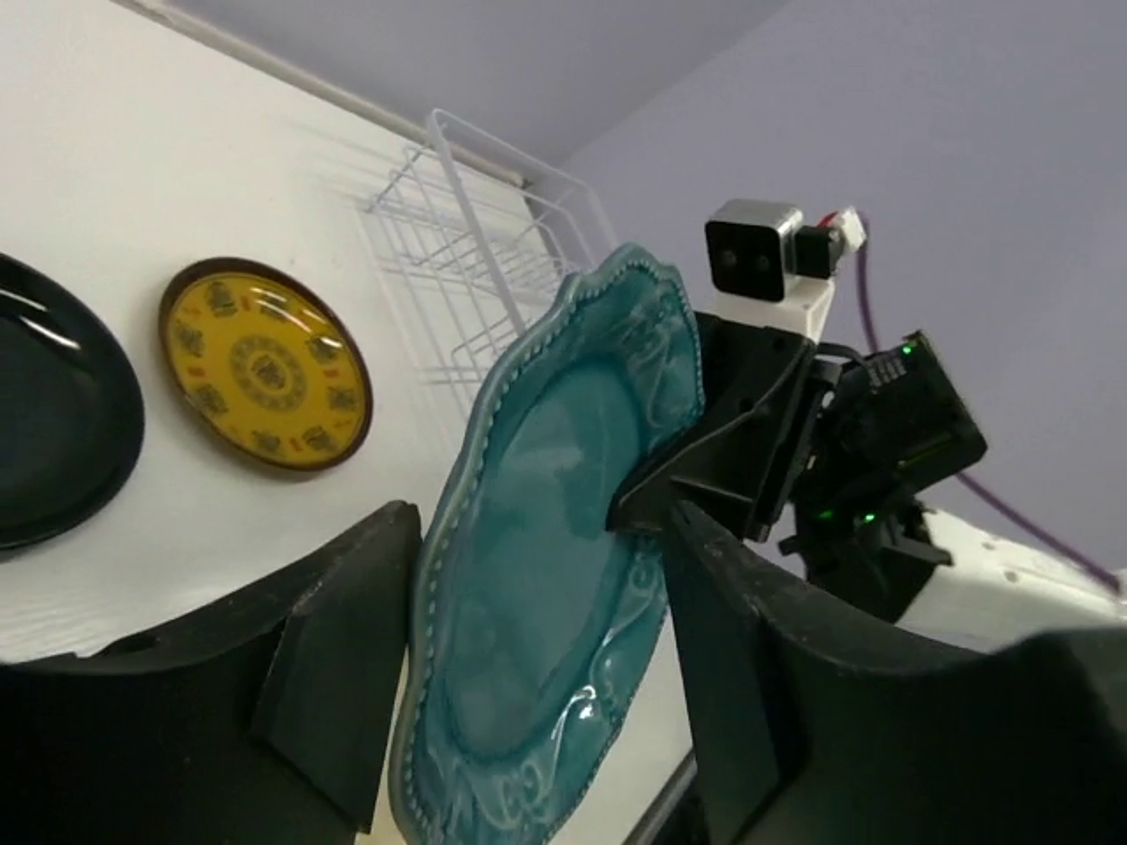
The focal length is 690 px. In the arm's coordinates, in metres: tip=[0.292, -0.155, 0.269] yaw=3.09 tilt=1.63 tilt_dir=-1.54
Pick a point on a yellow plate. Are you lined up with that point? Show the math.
Yellow plate: pixel (259, 356)
Spot straight below the gripper: (467, 545)
Offset right in the image ≈ 0.005 m (as if seen from straight overhead; perspective puts the point's pixel left of the landing spot)
Offset up in the image ≈ 0.253 m
Image right, in the arm's axes = (cos(yaw), sin(yaw)) = (cos(3.09), sin(3.09)) = (-0.999, 0.052)
Image up, in the arm's axes = (-sin(yaw), cos(yaw)) = (-0.052, -0.999)
Move = offset right × image right + offset up × image up = 0.005 × (-0.999, 0.052) + 0.253 × (-0.052, -0.999) = (-0.018, -0.252) m
Goal = tip + move = (0.292, -0.155) + (-0.018, -0.252) = (0.274, -0.407) m
Length of the move = √((-0.018)² + (-0.252)²) = 0.253 m
Lined up (within 0.02 m)? 0.253 ≥ 0.02, so no
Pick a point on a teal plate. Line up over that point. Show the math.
Teal plate: pixel (537, 611)
Spot straight below the gripper: (467, 545)
Offset right in the image ≈ 0.072 m
Offset up in the image ≈ 0.032 m (as if seen from straight overhead; perspective puts the point's pixel below the landing spot)
Image right, in the arm's axes = (cos(yaw), sin(yaw)) = (cos(3.09), sin(3.09)) = (-0.999, 0.052)
Image up, in the arm's axes = (-sin(yaw), cos(yaw)) = (-0.052, -0.999)
Move = offset right × image right + offset up × image up = 0.072 × (-0.999, 0.052) + 0.032 × (-0.052, -0.999) = (-0.074, -0.028) m
Goal = tip + move = (0.292, -0.155) + (-0.074, -0.028) = (0.218, -0.183) m
Length of the move = √((-0.074)² + (-0.028)²) = 0.079 m
Already lined up (within 0.02 m)? 0.079 ≥ 0.02, so no
